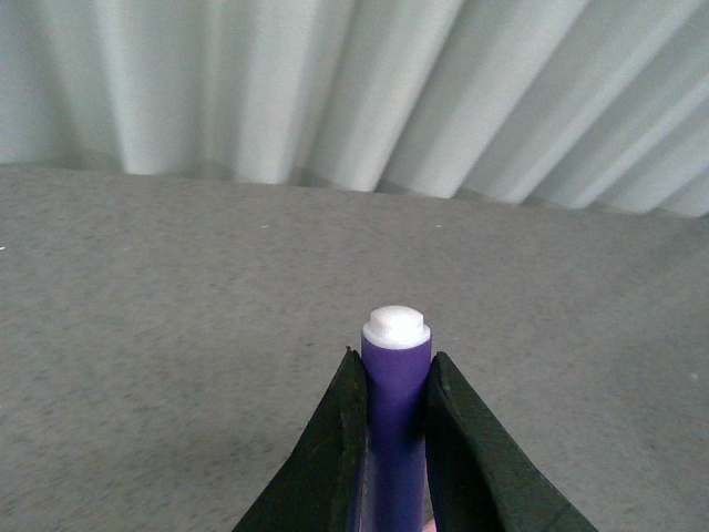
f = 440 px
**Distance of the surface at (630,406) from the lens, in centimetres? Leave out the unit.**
49.0

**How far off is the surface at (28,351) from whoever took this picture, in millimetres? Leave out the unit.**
345

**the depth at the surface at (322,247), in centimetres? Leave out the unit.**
50.5

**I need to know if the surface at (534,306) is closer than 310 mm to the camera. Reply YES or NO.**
NO

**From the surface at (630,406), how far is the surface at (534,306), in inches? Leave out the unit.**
5.9

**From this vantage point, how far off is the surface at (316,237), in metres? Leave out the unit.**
0.511

